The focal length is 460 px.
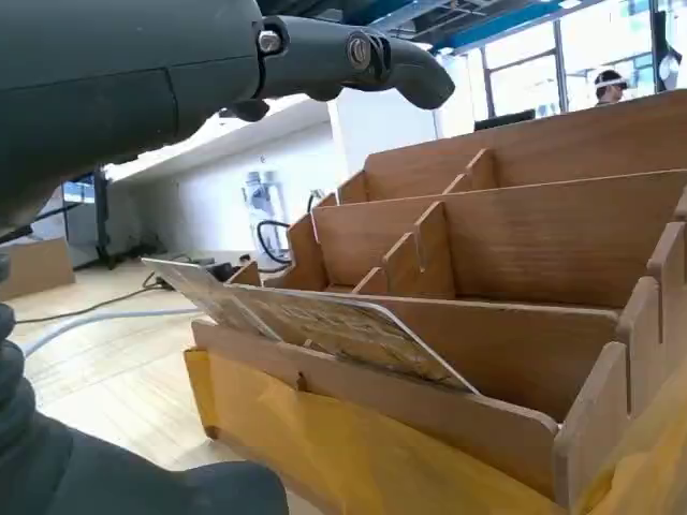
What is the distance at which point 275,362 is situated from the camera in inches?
6.83

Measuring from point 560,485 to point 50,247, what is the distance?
113.4cm

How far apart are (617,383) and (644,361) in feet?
0.05

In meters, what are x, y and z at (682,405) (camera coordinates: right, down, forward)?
(0.101, 0.044, 0.137)

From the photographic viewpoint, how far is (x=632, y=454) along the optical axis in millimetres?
111

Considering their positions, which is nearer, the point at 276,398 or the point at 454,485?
the point at 454,485

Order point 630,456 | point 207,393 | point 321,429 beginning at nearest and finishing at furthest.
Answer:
point 630,456 → point 321,429 → point 207,393

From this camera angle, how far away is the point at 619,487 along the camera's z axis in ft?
0.34

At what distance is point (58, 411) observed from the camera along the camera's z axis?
30.5 centimetres

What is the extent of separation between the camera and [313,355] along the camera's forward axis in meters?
0.15

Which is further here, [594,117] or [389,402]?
[594,117]

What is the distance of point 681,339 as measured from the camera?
0.13m

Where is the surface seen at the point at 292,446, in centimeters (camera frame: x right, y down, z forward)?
(-2.0, 7.4, 17.8)

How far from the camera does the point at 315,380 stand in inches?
6.12

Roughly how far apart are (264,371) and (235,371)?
2.6cm

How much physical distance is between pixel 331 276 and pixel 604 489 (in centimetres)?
19.9

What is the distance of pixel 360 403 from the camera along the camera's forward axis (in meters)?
0.14

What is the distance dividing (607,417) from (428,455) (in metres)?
0.04

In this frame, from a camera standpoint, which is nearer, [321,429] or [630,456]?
[630,456]

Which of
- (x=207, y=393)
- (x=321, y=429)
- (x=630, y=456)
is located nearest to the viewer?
(x=630, y=456)

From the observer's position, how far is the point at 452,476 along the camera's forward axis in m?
0.12

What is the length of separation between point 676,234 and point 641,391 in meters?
0.04

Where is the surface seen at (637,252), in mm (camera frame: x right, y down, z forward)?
(106, -2, 168)
